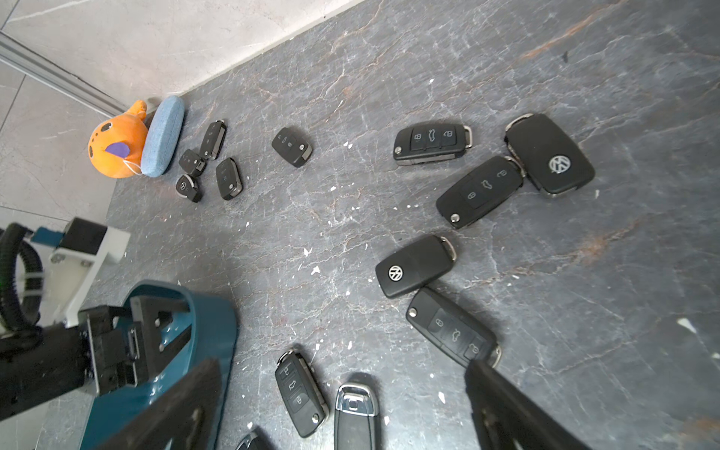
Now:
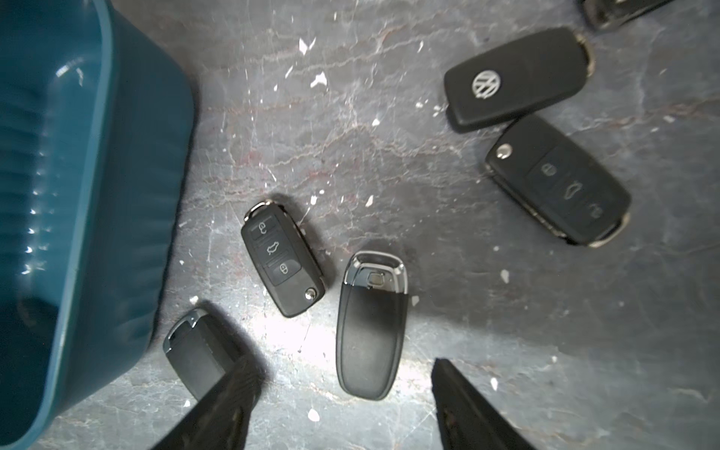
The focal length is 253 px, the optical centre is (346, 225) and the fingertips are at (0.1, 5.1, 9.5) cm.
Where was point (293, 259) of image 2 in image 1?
[304, 392]
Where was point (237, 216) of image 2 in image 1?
[275, 361]
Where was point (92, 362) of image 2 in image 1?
out of view
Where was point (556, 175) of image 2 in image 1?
[444, 326]
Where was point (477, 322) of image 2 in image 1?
[430, 437]
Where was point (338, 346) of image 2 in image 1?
out of view
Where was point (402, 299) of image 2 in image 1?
[374, 420]
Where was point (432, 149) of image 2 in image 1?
[381, 308]
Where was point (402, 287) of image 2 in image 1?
[372, 411]
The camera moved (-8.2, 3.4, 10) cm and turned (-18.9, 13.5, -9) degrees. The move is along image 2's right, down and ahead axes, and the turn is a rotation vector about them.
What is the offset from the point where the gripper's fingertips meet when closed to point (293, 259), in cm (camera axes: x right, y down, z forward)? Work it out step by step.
In image 1: (304, 392)
Lens distortion: small
With the camera's turn undone = (304, 392) rotated by (18.9, -13.5, 9) degrees = (231, 286)
Parallax in x = 231 − 293 = -62 px
Pixels from centre = 231 − 346 = -115 px
Depth = (focal length × move right − pixels from centre × move ahead) ÷ parallax = (253 × (-8.2) − (-115) × 10) ÷ (-62) = (-2074.6 − (-1150)) ÷ (-62) = -924.6 ÷ (-62) = 14.9 cm
Right of the camera ≈ -3.1 cm
Down from the camera ≈ 1.8 cm
From the fingertips = (right, down, depth) − fingertips = (-3.1, 1.8, 14.9) − (0.1, 5.1, 9.5) = (-3.2, -3.3, 5.4) cm
Between the fingers? no
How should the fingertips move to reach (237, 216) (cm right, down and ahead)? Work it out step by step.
In image 1: (275, 361)
Lens distortion: small, but non-square pixels can throw off triangulation
Estimated depth ≈ 17.9 cm
Right of the camera = (x − centre x) × depth ÷ focal length = (237 − 346) × 17.9 ÷ 253 = -7.7 cm
Down from the camera = (y − centre y) × depth ÷ focal length = (216 − 225) × 17.9 ÷ 253 = -0.6 cm
From the fingertips = (right, down, depth) − fingertips = (-7.7, -0.6, 17.9) − (0.1, 5.1, 9.5) = (-7.8, -5.7, 8.4) cm
Between the fingers? no
